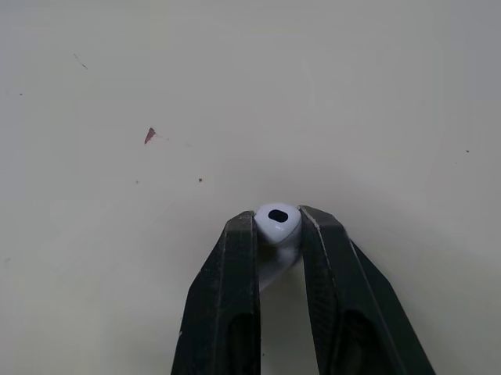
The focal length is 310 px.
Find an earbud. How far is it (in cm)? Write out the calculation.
Position in the image: (277, 220)
Opposite edges: (276, 203), (281, 274)
Span in pixels = √((281 - 276)² + (274 - 203)²) = 71 px
Actual span ≈ 2.2 cm
Depth = focal length × actual span / span in pixels = 310 × 2.2 / 71 = 9.6 cm
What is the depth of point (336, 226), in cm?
7.7
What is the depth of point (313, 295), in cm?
7.7
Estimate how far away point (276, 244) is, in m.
0.09
